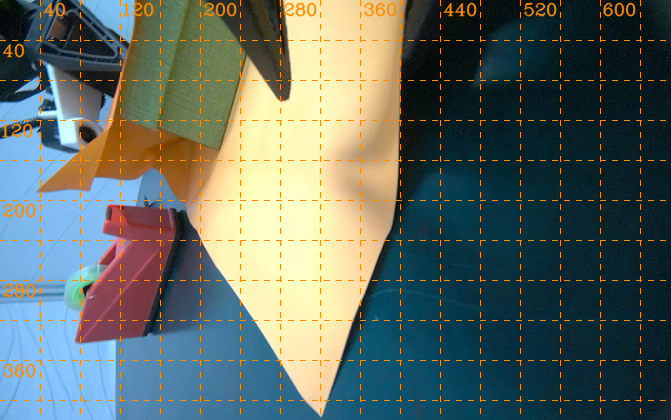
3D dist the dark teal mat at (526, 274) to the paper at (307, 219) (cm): 9.0
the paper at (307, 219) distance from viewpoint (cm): 12.2
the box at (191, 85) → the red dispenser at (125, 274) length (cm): 20.9
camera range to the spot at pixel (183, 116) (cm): 20.7
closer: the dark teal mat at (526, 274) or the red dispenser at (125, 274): dark teal mat
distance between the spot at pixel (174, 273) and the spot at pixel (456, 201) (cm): 31.4
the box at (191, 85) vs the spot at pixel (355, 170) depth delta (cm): 10.0
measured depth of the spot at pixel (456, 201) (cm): 7.4
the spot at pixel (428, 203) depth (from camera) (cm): 8.0
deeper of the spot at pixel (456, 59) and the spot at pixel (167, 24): spot at pixel (167, 24)
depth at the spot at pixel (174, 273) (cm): 27.7
